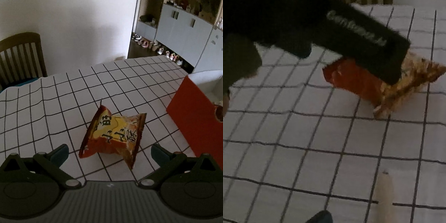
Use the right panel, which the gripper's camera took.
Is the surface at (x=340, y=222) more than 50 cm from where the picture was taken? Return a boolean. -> false
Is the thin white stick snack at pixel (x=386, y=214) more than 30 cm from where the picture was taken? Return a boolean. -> false
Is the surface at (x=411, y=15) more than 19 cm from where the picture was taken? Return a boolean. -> true
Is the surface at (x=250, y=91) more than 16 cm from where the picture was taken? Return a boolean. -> true
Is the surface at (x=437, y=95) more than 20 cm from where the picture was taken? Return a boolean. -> true
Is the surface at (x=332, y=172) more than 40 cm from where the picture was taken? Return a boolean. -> false
